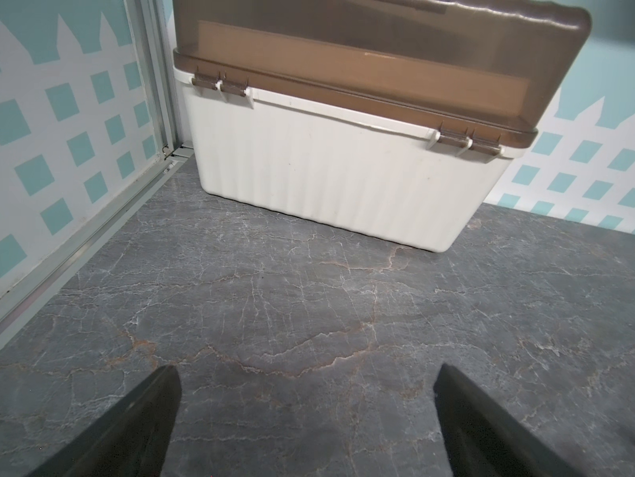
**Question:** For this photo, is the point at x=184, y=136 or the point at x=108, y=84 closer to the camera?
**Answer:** The point at x=108, y=84 is nearer.

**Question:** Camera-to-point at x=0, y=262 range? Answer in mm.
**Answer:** About 235 millimetres from the camera.

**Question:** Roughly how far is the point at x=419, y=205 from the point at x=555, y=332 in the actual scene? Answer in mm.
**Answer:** roughly 169 millimetres

